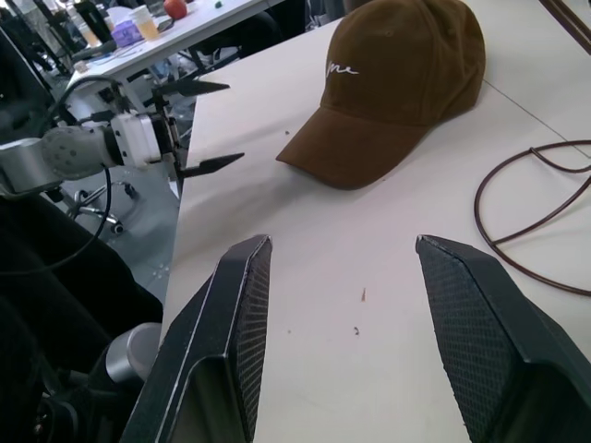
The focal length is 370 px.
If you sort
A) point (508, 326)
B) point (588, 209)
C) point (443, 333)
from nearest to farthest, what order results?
point (508, 326)
point (443, 333)
point (588, 209)

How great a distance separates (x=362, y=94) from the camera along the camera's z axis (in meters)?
0.393

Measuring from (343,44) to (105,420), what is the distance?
0.481m

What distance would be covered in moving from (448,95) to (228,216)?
0.943 feet

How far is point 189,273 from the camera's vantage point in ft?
1.258

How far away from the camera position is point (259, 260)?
8.5 cm

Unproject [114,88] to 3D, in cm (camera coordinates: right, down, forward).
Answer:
(-19.7, -14.8, 40.0)

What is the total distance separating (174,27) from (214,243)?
116.9 cm

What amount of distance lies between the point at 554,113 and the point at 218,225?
0.377 meters

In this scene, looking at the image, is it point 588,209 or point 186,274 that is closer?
point 588,209

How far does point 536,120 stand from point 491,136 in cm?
4.7

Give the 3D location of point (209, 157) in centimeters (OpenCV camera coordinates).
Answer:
(-12.1, -9.3, 53.1)

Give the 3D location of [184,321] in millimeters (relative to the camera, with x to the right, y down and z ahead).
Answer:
(-20, 19, 67)

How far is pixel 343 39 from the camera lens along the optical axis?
1.259ft

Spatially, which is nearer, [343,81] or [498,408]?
[498,408]

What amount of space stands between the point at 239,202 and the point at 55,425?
0.302 metres

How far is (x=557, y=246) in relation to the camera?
0.867ft

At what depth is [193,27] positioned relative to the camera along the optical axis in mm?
1173

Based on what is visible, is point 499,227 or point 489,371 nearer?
point 489,371

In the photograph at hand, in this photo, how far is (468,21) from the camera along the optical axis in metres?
0.401

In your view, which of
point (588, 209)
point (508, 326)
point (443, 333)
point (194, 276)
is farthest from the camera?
point (194, 276)

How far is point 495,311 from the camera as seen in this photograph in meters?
0.064

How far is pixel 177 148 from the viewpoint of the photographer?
40.1 centimetres
